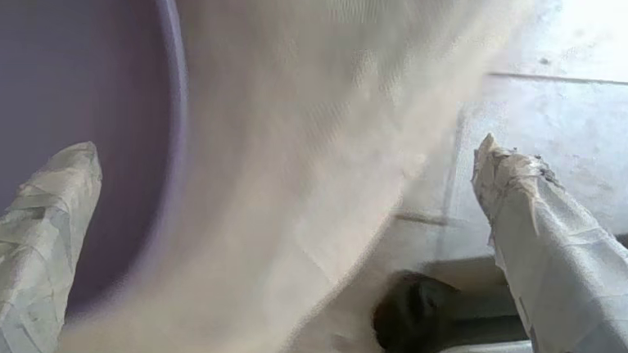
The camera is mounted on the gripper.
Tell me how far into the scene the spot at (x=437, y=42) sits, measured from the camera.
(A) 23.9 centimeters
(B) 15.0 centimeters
B
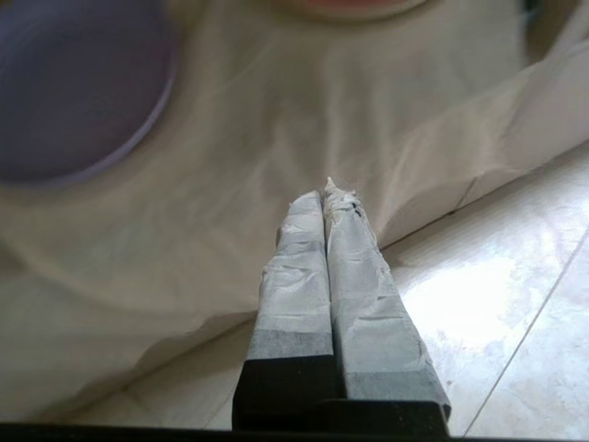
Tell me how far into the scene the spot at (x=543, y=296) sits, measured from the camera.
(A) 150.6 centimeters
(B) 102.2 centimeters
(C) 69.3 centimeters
C
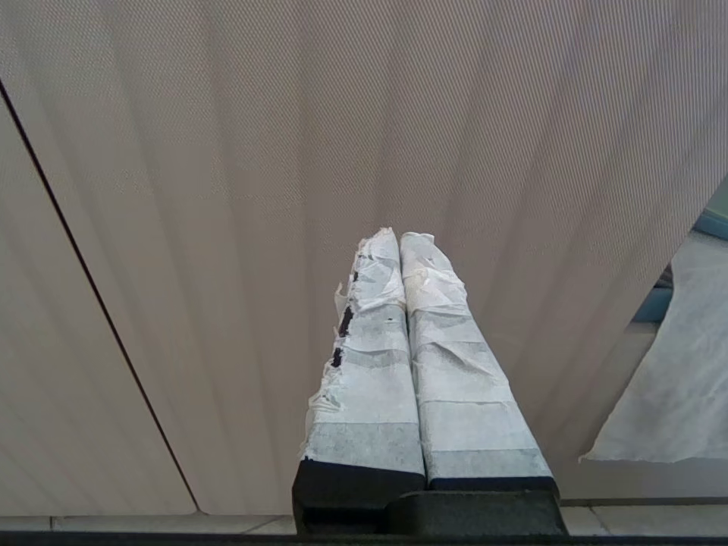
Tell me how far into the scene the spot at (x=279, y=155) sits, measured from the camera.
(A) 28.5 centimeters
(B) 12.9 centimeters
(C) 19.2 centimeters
A
